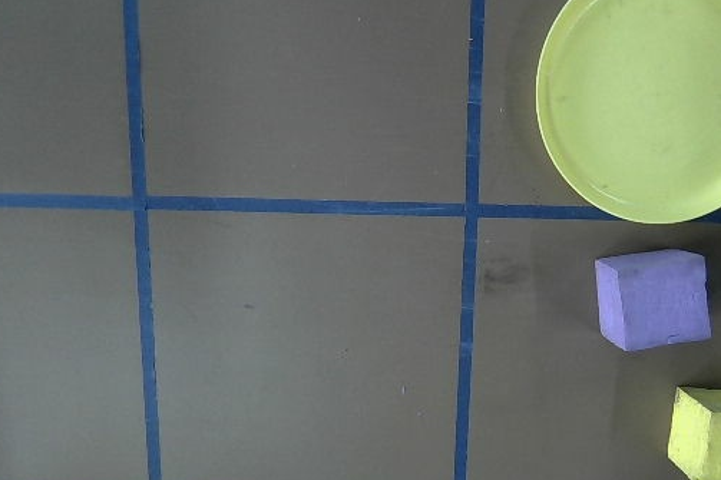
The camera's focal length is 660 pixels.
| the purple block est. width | 2.9 inches. |
